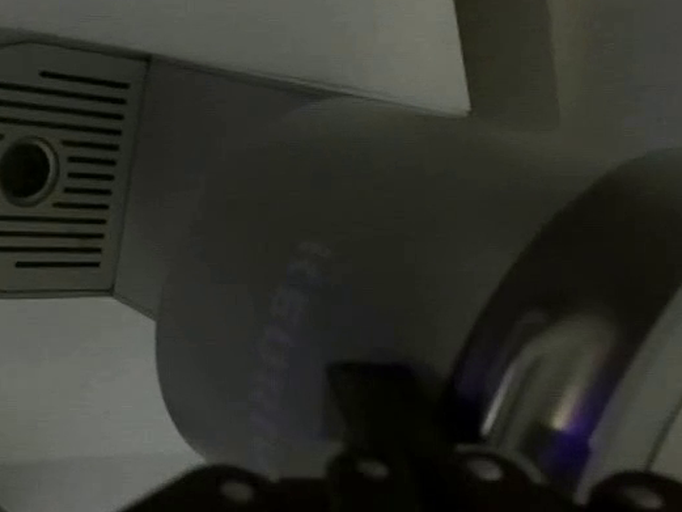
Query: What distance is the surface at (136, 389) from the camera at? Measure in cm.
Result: Estimated at 49.1 centimeters.
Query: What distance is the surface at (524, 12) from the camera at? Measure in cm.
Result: Estimated at 78.7 centimeters.
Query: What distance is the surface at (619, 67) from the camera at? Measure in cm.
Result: Estimated at 77.3 centimeters.
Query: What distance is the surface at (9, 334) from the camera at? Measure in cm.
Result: Estimated at 42.6 centimeters.
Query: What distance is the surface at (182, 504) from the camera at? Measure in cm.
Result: Estimated at 11.4 centimeters.
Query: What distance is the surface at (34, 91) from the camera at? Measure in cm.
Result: Estimated at 37.7 centimeters.
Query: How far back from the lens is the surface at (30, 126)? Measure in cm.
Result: Roughly 38.0 centimeters.
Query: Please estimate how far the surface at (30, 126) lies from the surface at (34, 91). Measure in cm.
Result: approx 1.4 centimeters
